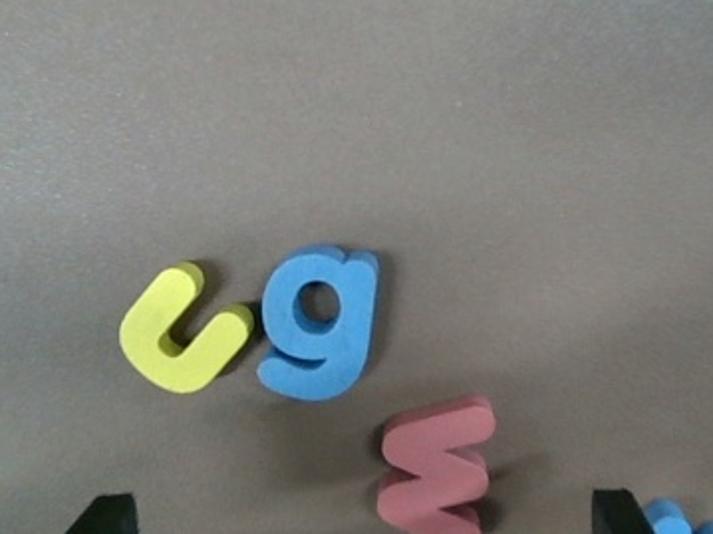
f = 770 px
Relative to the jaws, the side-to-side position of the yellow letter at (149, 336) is 4.7cm left.
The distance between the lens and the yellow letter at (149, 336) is 16.6cm.
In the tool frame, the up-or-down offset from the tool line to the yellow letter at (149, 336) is 3.5cm up.
